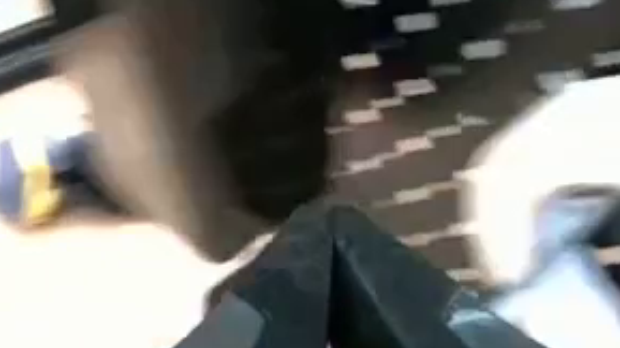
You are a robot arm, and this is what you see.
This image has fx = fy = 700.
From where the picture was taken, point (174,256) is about 40.5 centimetres away.
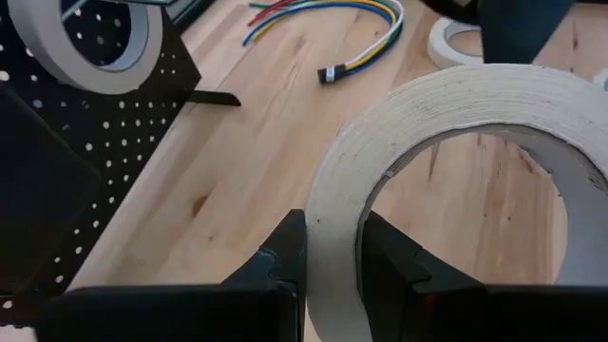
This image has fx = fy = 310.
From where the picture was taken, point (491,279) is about 23.7 centimetres away.
